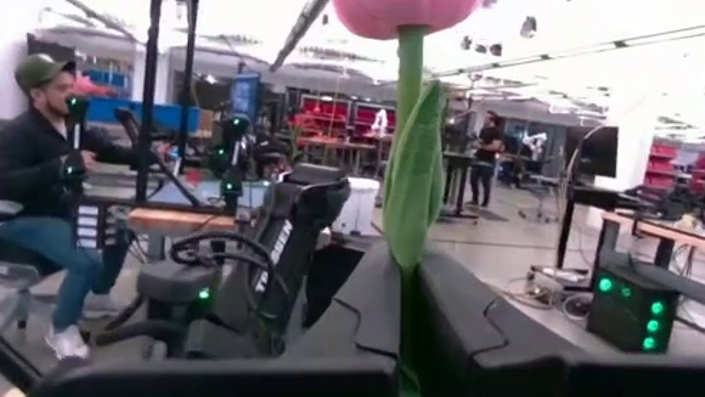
what is distance of the surface at (98, 308) to the camera
1: 1178.3 centimeters 2: 251.9 centimeters 3: 544.8 centimeters
2
Looking at this photo, what's the depth of the surface at (396, 255)?
1: 9.2 centimeters 2: 1.1 centimeters 3: 2.3 centimeters 4: 4.6 centimeters
1
is the surface at (39, 211) further away than 90 centimeters from cam
1: No 2: Yes
2
is the surface at (671, 275) further away than 180 centimeters from cam
1: Yes 2: No
1
Now determine: the surface at (284, 320) or the surface at (460, 363), which is farther from the camera?
1: the surface at (460, 363) 2: the surface at (284, 320)
2
How far into the scene is the surface at (493, 313), counting from the camera?
1: 6.9 centimeters 2: 23.6 centimeters 3: 12.8 centimeters 4: 3.8 centimeters
1
